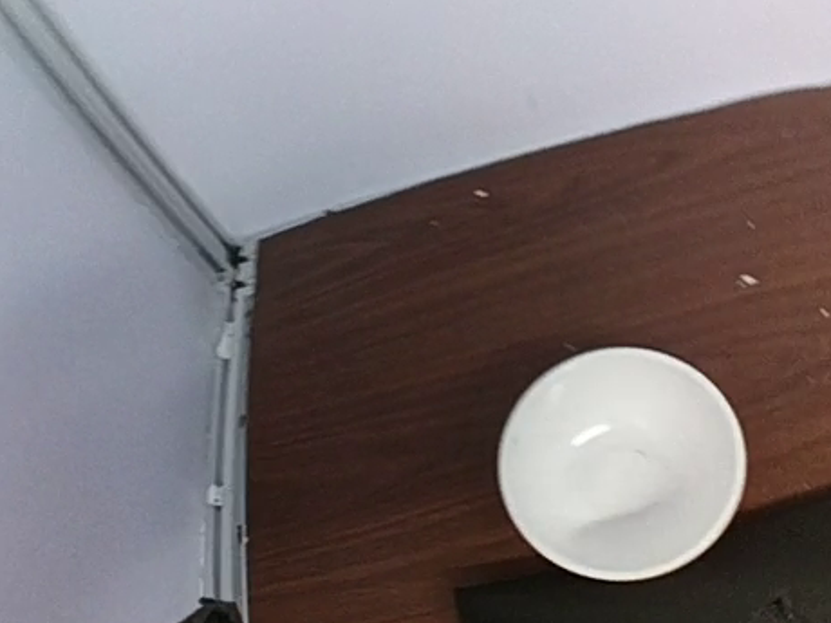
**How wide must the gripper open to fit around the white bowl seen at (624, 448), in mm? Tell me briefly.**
The physical width of the white bowl seen at (624, 448) comes out to 117 millimeters.

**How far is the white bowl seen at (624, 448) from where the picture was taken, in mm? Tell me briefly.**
The depth of the white bowl seen at (624, 448) is 322 millimeters.

